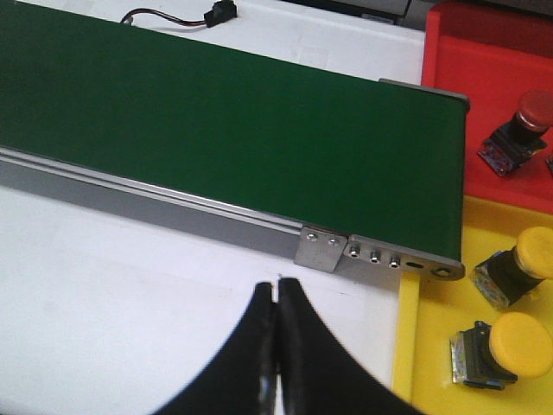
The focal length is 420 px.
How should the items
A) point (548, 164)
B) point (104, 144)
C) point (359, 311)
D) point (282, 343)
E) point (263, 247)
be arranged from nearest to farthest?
point (282, 343), point (104, 144), point (359, 311), point (263, 247), point (548, 164)

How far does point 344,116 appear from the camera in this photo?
13.50 inches

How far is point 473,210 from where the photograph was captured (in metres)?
0.36

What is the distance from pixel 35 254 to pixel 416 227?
0.972ft

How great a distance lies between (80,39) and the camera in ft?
1.21

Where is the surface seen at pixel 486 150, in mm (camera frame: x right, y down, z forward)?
(199, -44, 402)

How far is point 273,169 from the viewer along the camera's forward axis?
0.32 meters

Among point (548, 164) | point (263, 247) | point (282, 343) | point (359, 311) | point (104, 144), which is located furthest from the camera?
point (548, 164)

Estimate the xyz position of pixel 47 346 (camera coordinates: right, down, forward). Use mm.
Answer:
(-164, 108, 312)

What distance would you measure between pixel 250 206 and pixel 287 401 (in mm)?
228

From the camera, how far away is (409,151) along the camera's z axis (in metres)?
0.33

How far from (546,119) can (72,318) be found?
15.74 inches

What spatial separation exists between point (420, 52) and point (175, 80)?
0.958 feet

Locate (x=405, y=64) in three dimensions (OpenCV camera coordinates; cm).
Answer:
(14.7, -14.9, 47.8)

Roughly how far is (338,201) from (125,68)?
0.680ft

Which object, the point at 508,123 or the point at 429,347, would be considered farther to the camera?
the point at 508,123

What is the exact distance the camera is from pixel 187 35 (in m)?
0.48

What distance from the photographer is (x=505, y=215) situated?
1.180 feet

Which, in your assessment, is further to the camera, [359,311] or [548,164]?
[548,164]

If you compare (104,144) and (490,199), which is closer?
(104,144)

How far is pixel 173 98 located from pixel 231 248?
5.14 inches

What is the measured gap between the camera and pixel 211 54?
0.37m

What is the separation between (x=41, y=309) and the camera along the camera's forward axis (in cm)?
32.5
